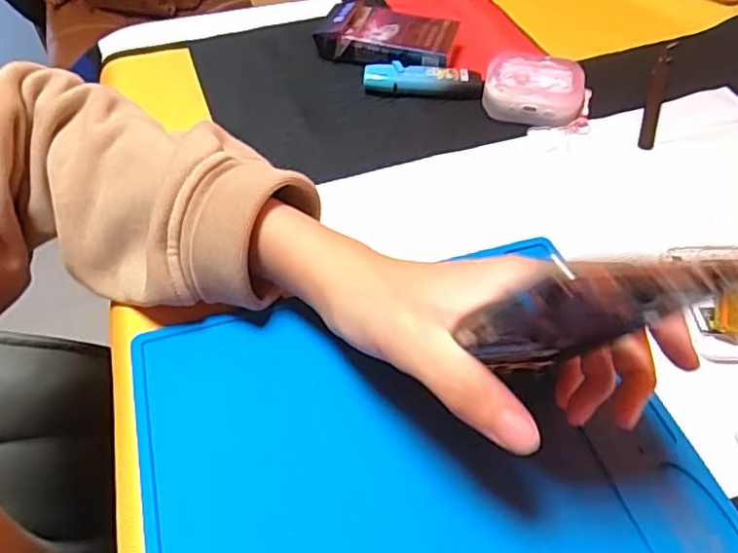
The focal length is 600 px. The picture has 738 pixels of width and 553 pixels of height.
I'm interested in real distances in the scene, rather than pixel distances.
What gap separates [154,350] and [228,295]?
1.79 inches

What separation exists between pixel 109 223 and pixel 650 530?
0.279m

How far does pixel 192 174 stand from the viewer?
0.274 metres

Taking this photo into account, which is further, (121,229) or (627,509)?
(121,229)

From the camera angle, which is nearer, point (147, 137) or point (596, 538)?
point (596, 538)

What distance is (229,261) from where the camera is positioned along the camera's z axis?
27.2cm

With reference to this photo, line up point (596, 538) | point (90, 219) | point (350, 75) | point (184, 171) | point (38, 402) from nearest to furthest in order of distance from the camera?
point (596, 538)
point (184, 171)
point (90, 219)
point (350, 75)
point (38, 402)

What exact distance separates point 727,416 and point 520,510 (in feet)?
0.358

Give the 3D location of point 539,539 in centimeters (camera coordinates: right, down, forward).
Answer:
(6.7, 10.4, 23.4)

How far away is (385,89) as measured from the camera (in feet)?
1.392

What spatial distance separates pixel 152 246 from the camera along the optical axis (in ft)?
0.889

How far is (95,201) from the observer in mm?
298

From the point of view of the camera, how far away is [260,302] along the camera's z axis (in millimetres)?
294

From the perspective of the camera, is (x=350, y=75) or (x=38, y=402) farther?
(x=38, y=402)

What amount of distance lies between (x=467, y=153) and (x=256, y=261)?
0.169m

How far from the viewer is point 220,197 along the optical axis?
273mm

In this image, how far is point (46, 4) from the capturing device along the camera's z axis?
1.148 metres

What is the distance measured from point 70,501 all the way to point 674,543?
43.5 centimetres

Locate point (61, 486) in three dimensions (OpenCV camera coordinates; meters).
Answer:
(-0.245, 0.167, 0.474)

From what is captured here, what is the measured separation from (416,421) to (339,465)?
0.039 meters

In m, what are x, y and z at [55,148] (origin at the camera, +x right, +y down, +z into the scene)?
(-0.160, -0.065, 0.304)

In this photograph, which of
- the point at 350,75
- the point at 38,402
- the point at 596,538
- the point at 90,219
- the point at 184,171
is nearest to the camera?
the point at 596,538

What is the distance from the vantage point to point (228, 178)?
0.280 meters
